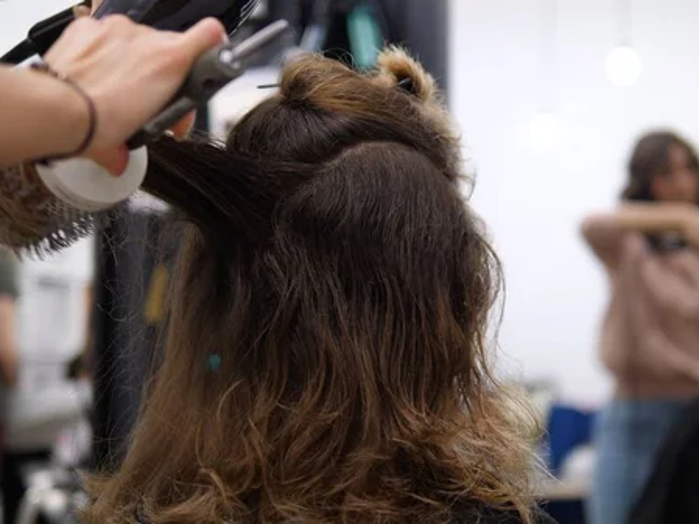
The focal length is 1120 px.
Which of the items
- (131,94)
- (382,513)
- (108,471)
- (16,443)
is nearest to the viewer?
(131,94)

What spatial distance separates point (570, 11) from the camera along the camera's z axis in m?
4.42

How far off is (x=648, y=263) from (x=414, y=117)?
72.3 inches

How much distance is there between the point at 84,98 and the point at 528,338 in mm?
3956

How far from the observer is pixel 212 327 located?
2.89ft

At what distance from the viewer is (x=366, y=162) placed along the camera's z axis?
0.83 m

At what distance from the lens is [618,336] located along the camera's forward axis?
8.59 ft

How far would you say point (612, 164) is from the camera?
14.2ft

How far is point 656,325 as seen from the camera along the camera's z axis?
2.59 m

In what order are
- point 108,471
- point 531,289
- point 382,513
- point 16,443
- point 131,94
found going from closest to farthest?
point 131,94 < point 382,513 < point 108,471 < point 16,443 < point 531,289

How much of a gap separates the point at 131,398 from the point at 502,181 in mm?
3086

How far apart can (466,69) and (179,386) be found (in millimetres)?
3769

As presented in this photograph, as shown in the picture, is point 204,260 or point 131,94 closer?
point 131,94

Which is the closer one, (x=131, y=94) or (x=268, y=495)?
(x=131, y=94)

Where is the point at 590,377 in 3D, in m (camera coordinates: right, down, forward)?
(0.93, 0.45, 4.31)

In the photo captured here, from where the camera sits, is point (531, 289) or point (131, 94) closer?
point (131, 94)

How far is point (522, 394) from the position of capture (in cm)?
95

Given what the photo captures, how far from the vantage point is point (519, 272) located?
4420 millimetres

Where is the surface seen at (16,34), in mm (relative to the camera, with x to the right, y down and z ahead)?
(-407, -278, 1374)

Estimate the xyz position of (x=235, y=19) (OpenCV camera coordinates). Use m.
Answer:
(-0.08, -0.17, 0.79)

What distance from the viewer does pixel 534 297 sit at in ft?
14.5

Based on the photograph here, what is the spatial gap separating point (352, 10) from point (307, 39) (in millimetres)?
131

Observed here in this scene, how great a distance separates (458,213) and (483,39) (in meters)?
3.77
